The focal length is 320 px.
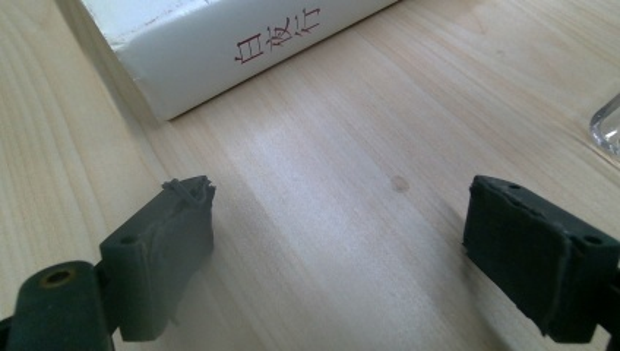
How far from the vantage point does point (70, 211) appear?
10.8 centimetres

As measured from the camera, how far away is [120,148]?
121mm

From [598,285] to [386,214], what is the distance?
5.5 cm

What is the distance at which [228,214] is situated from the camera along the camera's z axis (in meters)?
0.11

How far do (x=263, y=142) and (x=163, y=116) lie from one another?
0.04 metres

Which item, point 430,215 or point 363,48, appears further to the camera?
point 363,48

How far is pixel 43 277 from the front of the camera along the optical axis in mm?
57

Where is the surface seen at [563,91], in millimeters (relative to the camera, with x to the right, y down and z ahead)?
(105, -35, 131)

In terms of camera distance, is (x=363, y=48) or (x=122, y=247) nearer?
(x=122, y=247)

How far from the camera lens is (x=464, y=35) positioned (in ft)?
0.49

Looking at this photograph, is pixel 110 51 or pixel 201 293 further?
pixel 110 51

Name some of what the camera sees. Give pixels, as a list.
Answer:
- clear rack (607, 127)

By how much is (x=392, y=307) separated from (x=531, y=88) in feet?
0.36

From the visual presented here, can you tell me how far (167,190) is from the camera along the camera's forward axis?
0.08 meters

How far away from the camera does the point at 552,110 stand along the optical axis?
0.13 m

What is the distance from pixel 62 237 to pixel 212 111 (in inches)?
2.64

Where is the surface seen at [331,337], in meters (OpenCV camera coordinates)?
(0.006, 0.045, 0.088)

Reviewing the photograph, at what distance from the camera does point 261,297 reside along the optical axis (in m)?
0.09
